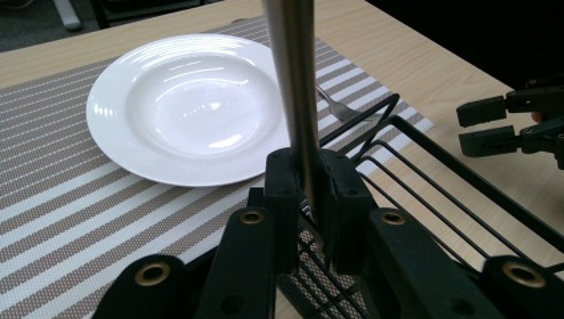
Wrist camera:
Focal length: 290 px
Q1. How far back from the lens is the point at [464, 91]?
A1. 40.0 cm

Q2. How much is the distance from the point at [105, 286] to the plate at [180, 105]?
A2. 18.0 cm

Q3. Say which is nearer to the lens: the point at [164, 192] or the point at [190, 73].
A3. The point at [164, 192]

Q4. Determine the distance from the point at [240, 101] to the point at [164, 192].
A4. 12.8 cm

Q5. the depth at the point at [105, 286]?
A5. 20.4 cm

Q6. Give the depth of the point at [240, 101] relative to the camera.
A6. 32.0 cm

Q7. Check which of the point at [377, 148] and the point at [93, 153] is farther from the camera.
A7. The point at [377, 148]

